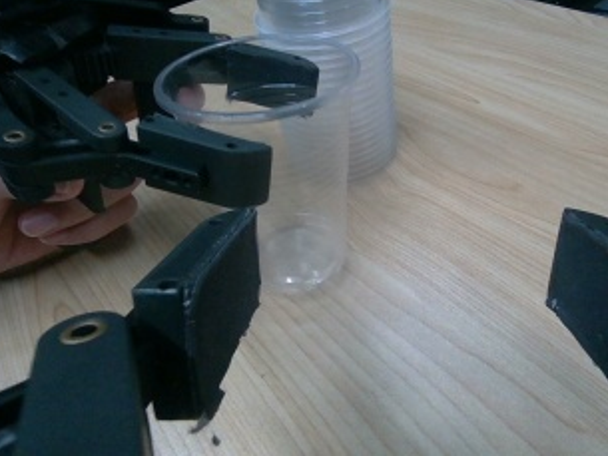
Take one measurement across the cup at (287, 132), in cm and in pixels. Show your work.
Actual size: about 9.5 cm
Endpoints: (234, 41), (346, 234)
Apparent size = sqrt((346 - 234)^2 + (234 - 41)^2) = 223 px
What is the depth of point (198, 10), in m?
0.501
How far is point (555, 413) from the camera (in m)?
0.159
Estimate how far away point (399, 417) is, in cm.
16.3
